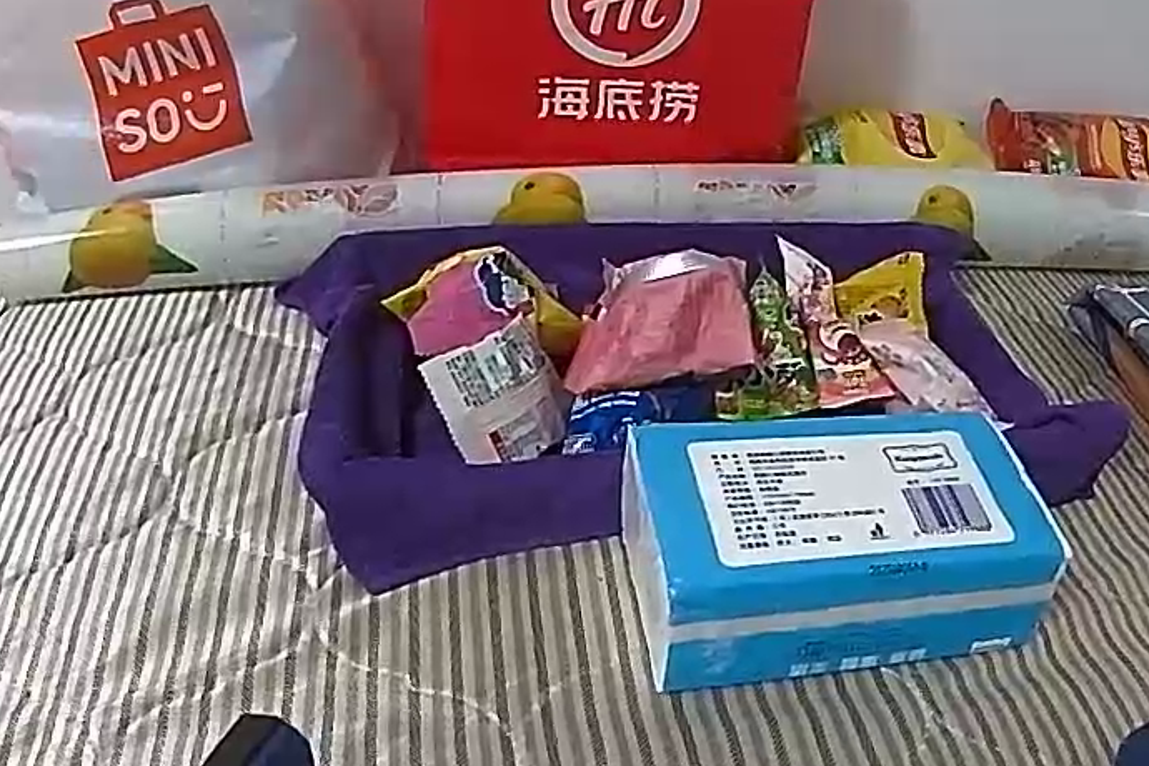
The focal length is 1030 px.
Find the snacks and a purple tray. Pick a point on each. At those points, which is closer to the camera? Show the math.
Snacks: pixel (681, 343), depth ≈ 45.5 cm
Purple tray: pixel (465, 528), depth ≈ 39.7 cm
Compare the depths: 39.7 < 45.5
Answer: purple tray
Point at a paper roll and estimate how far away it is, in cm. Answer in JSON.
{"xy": [731, 200], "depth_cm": 58.3}
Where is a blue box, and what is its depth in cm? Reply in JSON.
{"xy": [838, 542], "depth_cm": 35.7}
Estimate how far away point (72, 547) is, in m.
0.38
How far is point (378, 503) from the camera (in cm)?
38.1
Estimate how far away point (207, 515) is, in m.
0.41
